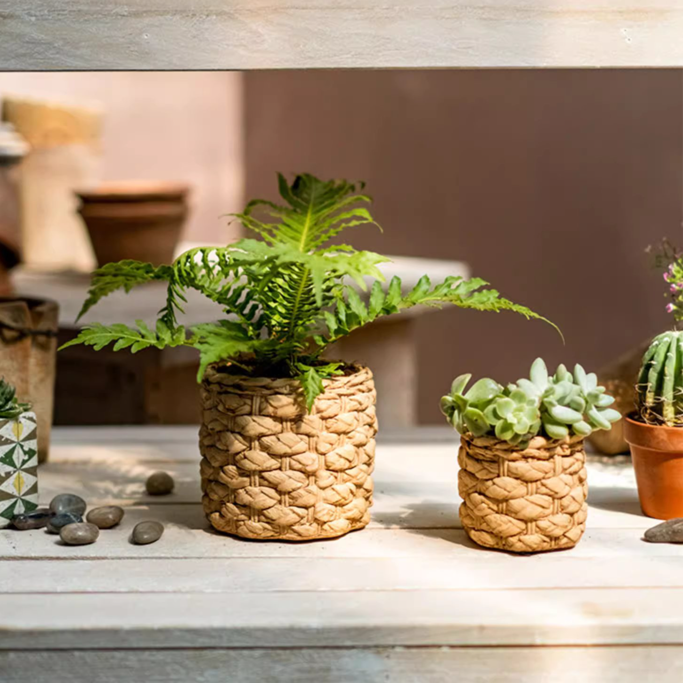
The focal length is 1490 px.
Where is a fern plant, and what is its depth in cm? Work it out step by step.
Location: (280, 289)
Endpoints: (78, 317), (546, 320)
Span in the image = √((546 - 78)² + (320 - 317)²) = 468 px
Real span ≈ 38.5 cm
Depth = focal length × real span / span in the image = 1490 × 38.5 / 468 = 122.6 cm
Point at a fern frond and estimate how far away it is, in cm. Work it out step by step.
Location: (417, 296)
Endpoints: (325, 312), (552, 322)
Span in the image = √((552 - 325)² + (322 - 312)²) = 227 px
Real span ≈ 18.6 cm
Depth = focal length × real span / span in the image = 1490 × 18.6 / 227 = 122.1 cm
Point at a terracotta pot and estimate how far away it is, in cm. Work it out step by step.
Location: (134, 221)
Endpoints: (85, 222), (184, 219)
Span in the image = √((184 - 85)² + (222 - 219)²) = 99 px
Real span ≈ 14.2 cm
Depth = focal length × real span / span in the image = 1490 × 14.2 / 99 = 213.7 cm
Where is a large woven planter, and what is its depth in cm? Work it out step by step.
Location: (287, 455)
Endpoints: (201, 449), (373, 462)
Span in the image = √((373 - 201)² + (462 - 449)²) = 172 px
Real span ≈ 13.9 cm
Depth = focal length × real span / span in the image = 1490 × 13.9 / 172 = 120.4 cm
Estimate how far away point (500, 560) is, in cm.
118.8
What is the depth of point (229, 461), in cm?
120.6
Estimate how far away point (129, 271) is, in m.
1.24
